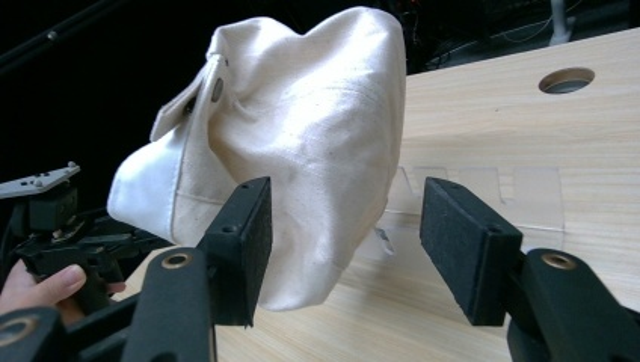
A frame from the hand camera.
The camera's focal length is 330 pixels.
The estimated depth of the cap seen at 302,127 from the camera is 170 millimeters.
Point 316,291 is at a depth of 179 millimeters.
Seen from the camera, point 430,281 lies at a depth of 277 millimeters.
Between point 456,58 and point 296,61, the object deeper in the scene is point 456,58.
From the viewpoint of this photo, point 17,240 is 287 millimeters away.
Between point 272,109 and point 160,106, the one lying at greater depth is point 160,106.
